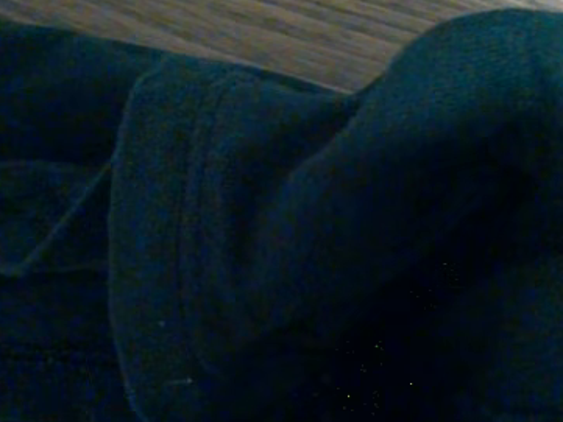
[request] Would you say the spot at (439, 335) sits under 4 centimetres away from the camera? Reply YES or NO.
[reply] NO
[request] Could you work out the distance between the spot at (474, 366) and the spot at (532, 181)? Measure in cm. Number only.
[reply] 3.6
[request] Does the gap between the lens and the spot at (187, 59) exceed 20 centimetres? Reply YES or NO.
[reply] NO
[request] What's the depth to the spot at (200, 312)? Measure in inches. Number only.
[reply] 3.7
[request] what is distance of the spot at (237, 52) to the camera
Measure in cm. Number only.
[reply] 9.9
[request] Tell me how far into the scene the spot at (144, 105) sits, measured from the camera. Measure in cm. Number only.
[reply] 9.5
